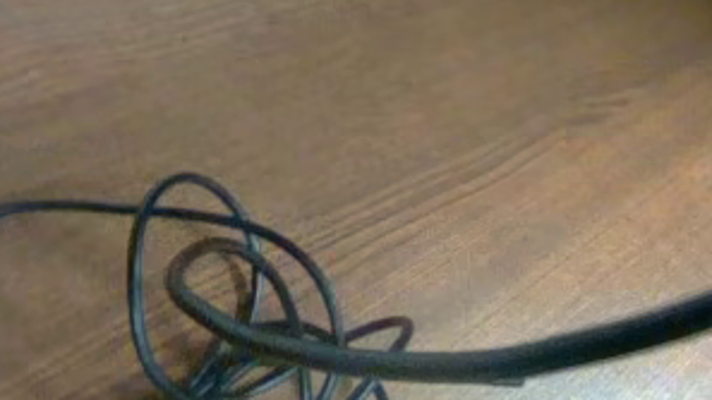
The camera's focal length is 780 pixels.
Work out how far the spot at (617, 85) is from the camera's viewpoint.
67 cm
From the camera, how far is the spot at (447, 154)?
54 cm
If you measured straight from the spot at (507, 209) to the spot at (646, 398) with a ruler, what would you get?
16 cm
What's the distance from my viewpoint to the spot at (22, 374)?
36 cm
